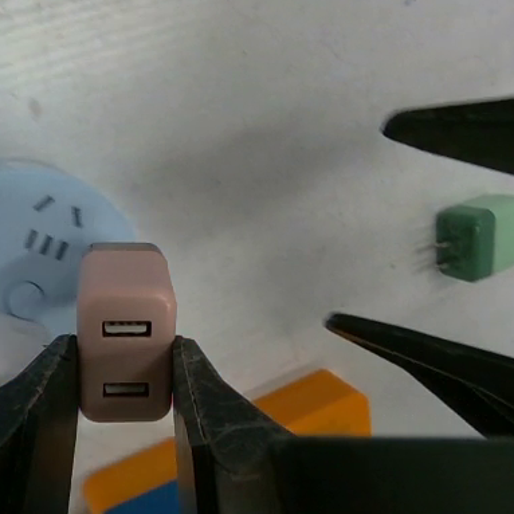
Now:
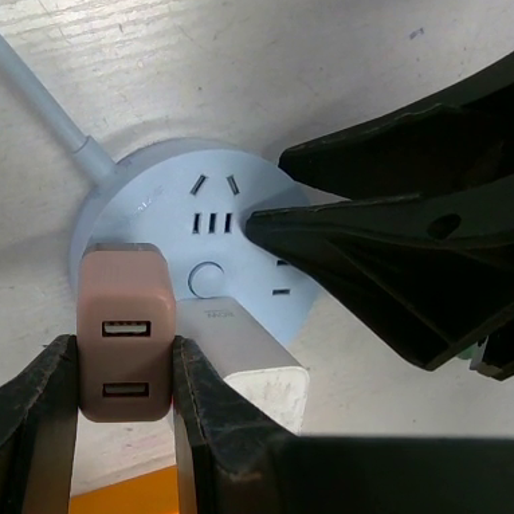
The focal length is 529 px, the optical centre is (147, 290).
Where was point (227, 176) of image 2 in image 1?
moved
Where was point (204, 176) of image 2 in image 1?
moved
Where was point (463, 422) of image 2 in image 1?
hidden
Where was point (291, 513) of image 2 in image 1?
on the gripper
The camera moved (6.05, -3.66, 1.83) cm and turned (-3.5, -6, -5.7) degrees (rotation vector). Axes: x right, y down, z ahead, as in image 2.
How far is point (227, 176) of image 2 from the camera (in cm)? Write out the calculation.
Same point in image 1: it moved, so can't triangulate
Depth ≈ 19.3 cm
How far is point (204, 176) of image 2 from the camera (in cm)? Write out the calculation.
Same point in image 1: it moved, so can't triangulate
Depth ≈ 19.1 cm
